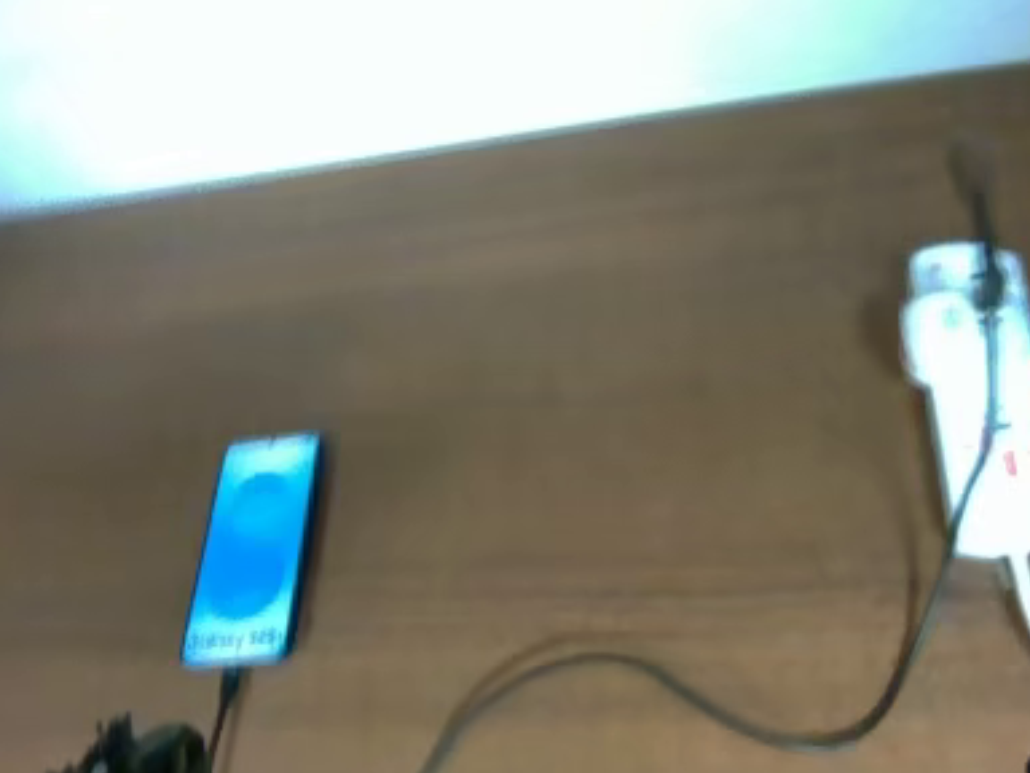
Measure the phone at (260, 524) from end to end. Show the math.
Real size ≈ 15.6 cm
Edges: (233, 664), (279, 435)
Apparent size = sqrt((279 - 233)^2 + (664 - 435)^2) = 234 px
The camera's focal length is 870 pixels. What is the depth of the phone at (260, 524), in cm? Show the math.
Distance = focal length * real size / apparent size = 870 * 15.6 / 234 = 58.0 cm
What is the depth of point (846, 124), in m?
0.639
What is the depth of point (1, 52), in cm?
65.6
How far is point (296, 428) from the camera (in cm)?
61.6
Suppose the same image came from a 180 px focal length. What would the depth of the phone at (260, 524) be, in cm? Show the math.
Distance = focal length * real size / apparent size = 180 * 15.6 / 234 = 12.0 cm
